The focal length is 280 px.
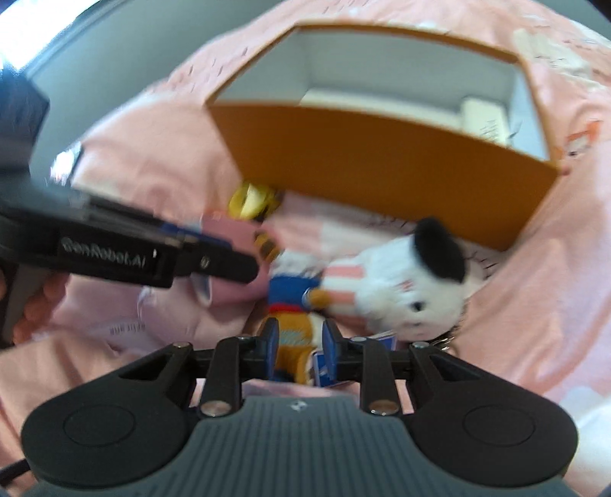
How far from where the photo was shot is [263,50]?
0.266m

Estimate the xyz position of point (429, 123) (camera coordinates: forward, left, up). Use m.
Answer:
(0.159, -0.083, 0.088)

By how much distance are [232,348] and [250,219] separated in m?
0.232

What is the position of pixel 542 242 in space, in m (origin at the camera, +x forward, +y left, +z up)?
(0.166, -0.190, 0.012)

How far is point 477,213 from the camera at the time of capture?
7.95 inches

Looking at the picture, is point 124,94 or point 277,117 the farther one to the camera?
point 124,94

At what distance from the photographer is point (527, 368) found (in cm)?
14.7

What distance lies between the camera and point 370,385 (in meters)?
0.067

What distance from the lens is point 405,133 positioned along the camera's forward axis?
0.175 meters

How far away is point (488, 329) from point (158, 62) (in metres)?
1.632

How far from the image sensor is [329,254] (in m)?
0.260

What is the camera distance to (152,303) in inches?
7.16

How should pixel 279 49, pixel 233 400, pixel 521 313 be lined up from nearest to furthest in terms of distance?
pixel 233 400 → pixel 521 313 → pixel 279 49

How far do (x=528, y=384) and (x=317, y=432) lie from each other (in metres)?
0.195

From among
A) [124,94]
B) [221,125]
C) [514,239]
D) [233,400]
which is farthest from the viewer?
[124,94]

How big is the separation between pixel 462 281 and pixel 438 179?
8.0 cm

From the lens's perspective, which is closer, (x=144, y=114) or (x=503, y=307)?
(x=503, y=307)

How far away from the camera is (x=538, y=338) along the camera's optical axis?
0.493 ft

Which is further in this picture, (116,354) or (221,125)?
(221,125)

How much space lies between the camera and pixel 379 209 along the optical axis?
26.1cm

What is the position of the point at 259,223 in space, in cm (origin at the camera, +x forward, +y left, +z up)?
(30.9, 4.7, 3.7)

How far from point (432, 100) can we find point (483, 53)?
11.1cm

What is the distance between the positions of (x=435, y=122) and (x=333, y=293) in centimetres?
27.4
